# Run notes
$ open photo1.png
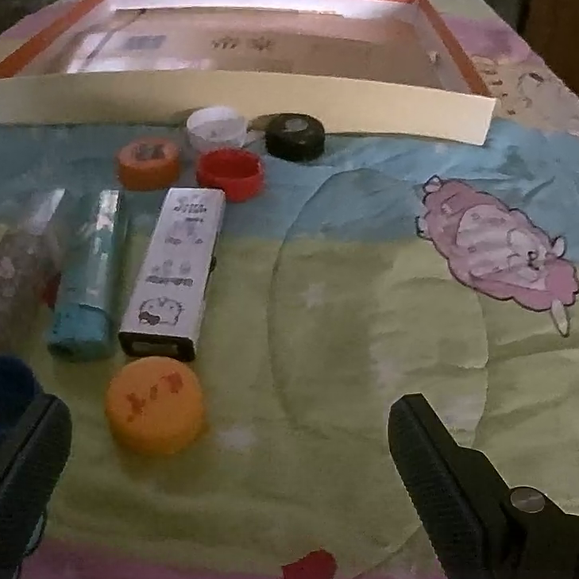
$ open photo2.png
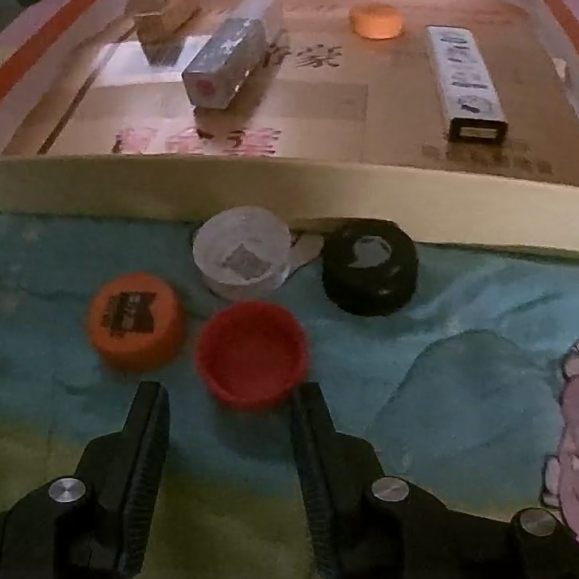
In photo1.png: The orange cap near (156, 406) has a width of 2.9 cm.
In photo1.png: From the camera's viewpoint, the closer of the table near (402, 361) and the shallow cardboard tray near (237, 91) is the table.
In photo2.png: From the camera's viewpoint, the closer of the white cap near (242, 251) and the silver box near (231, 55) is the white cap.
